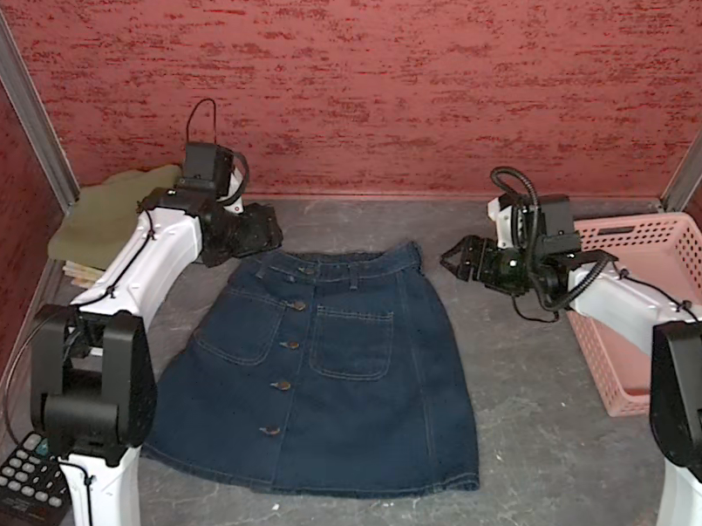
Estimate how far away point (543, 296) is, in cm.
74.3
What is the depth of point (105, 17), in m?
0.981
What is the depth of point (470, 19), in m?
0.978
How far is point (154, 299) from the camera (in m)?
0.611
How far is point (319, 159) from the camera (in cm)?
119.7
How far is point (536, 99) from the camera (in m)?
1.098
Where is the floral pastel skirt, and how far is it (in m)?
(72, 268), 1.094 m
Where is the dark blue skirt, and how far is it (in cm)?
(333, 372), 98.6 cm
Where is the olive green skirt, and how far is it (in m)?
(98, 217), 1.151 m
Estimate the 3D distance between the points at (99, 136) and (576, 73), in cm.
85.1
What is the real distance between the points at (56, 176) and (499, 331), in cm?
86.5
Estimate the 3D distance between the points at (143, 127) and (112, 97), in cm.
7.5
